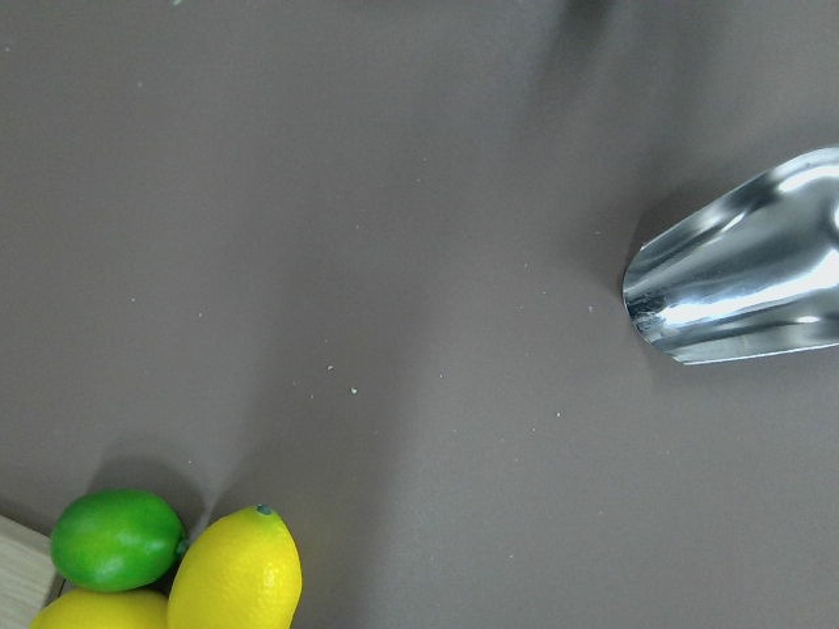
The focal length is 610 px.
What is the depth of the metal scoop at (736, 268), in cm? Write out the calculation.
Real size ≈ 8.6 cm
Endpoints: (726, 193), (749, 358)
Apparent size = sqrt((749 - 726)^2 + (358 - 193)^2) = 167 px
Depth = focal length * real size / apparent size = 610 * 8.6 / 167 = 31.4 cm
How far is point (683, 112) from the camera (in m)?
0.334
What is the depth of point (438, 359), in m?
0.348
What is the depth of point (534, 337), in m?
0.344
